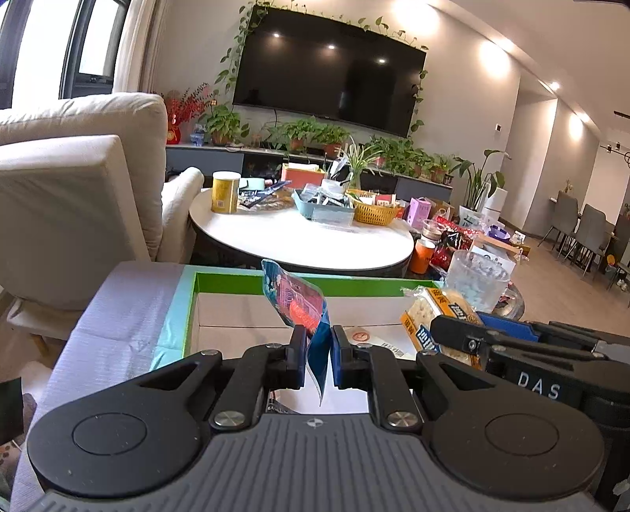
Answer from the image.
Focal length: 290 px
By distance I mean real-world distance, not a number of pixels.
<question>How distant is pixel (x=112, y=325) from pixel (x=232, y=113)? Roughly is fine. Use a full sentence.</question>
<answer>The segment joining pixel (x=232, y=113) and pixel (x=112, y=325) has a length of 221 centimeters.</answer>
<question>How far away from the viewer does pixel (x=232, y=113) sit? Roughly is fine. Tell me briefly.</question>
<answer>The distance between the lens and pixel (x=232, y=113) is 204 centimeters.</answer>
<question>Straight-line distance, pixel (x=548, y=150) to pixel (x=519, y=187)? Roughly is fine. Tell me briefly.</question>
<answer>The distance from pixel (x=548, y=150) to pixel (x=519, y=187) is 76 centimeters.</answer>
